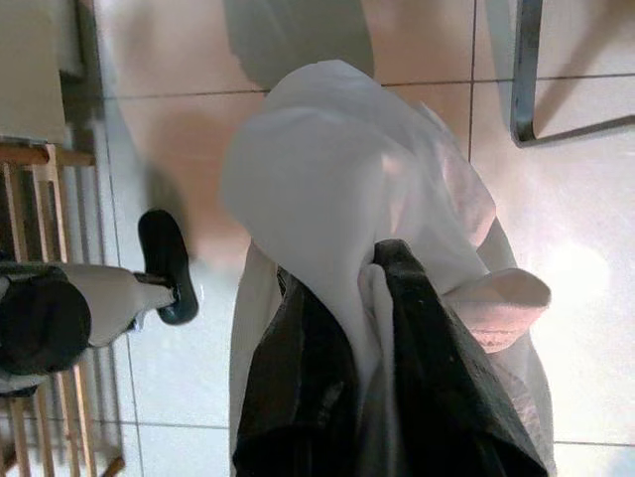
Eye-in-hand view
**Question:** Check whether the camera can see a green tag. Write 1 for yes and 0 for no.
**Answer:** 0

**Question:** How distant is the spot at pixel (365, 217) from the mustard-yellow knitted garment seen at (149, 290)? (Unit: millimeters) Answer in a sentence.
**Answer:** I can't find the mustard-yellow knitted garment in this picture.

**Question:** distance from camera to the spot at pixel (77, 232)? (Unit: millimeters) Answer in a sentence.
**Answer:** The depth is 653mm.

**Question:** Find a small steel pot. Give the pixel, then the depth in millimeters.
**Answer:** I can't tell, because I don't see any small steel pot.

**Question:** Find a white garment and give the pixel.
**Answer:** (337, 190)

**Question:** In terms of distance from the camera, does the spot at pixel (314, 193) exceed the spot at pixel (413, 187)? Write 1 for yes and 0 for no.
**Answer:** 0

